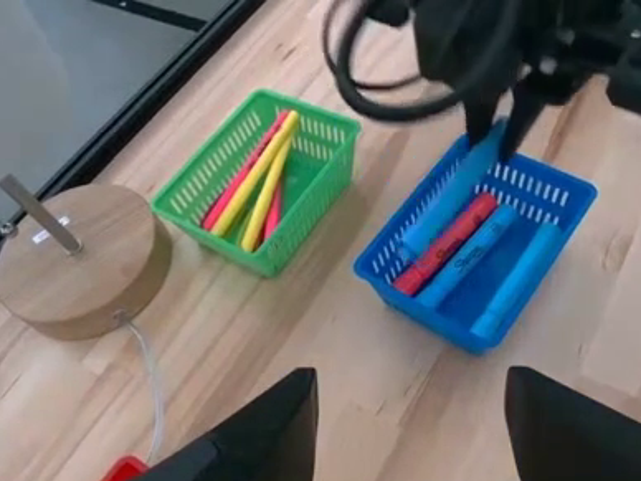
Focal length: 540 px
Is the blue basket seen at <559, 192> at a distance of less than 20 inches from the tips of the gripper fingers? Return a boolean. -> True
